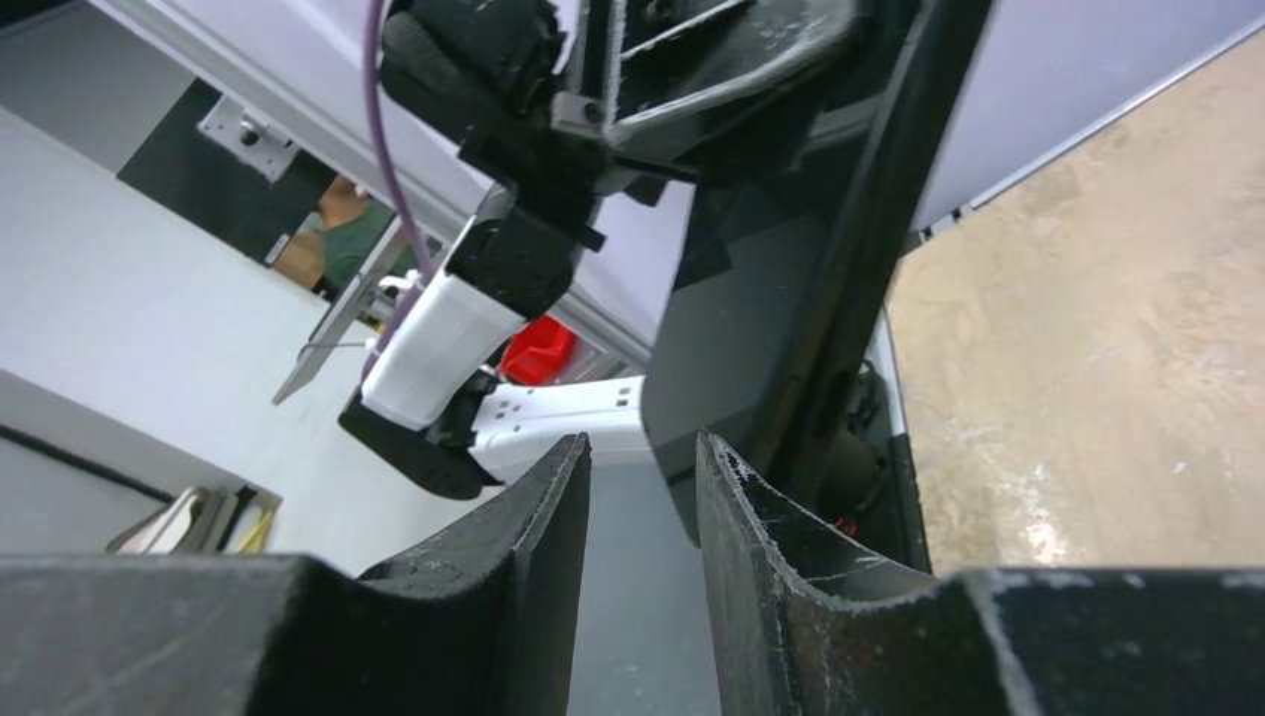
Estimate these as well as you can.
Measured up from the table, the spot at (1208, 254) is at 0 millimetres.
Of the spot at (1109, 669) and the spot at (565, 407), the spot at (565, 407) is lower.
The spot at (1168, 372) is 0 millimetres above the table.
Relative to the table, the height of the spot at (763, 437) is 280 millimetres.
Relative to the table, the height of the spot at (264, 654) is 363 millimetres.
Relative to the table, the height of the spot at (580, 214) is 303 millimetres.
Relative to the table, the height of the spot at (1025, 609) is 334 millimetres.
